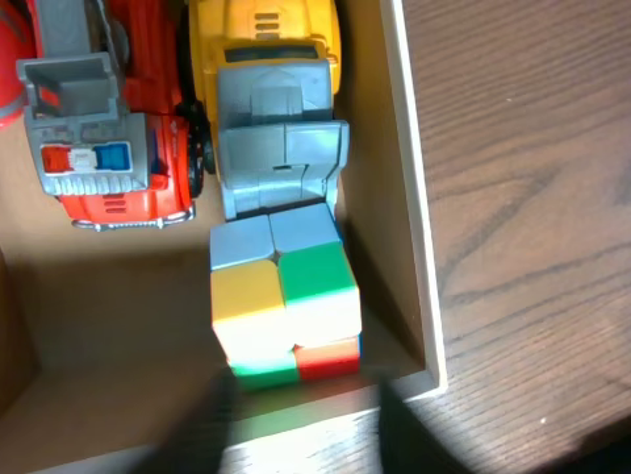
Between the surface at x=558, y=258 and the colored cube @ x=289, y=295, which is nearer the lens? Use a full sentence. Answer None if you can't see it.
Of the two, the colored cube @ x=289, y=295 and the surface at x=558, y=258, the one nearest the camera is the colored cube @ x=289, y=295.

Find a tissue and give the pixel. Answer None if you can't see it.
None

